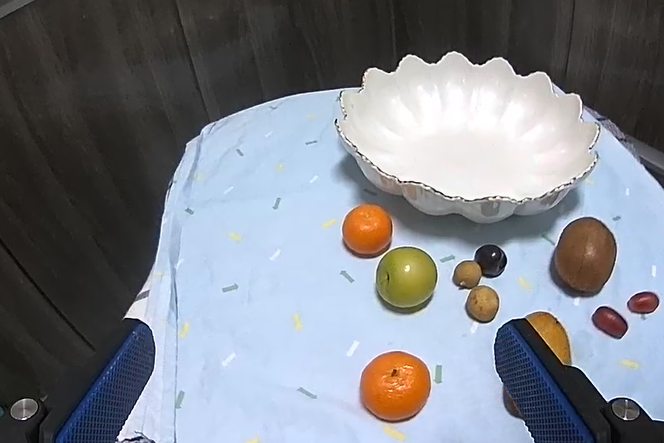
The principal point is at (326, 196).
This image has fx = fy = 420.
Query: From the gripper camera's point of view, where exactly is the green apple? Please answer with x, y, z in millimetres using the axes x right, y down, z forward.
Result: (60, 54, 297)
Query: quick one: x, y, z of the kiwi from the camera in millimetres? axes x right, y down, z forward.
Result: (205, 39, 279)
